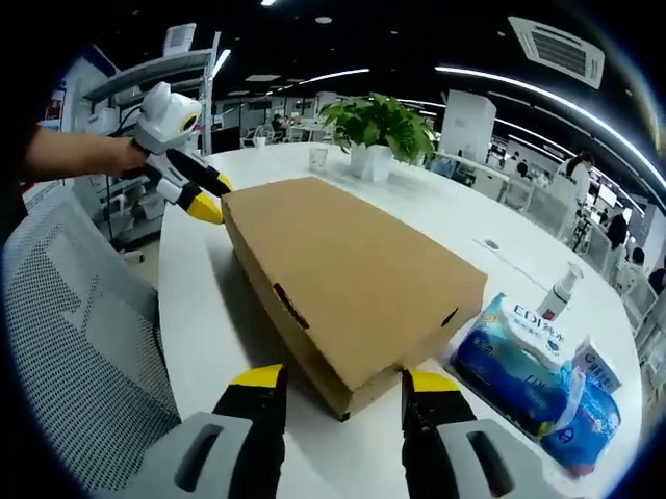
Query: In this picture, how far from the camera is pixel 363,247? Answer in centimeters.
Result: 17.3 centimeters
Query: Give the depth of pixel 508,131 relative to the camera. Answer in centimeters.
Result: 402.1 centimeters
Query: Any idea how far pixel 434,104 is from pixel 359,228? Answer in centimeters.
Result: 659.3 centimeters
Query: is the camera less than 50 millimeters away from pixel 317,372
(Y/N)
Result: N
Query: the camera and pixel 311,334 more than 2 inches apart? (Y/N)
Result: Y
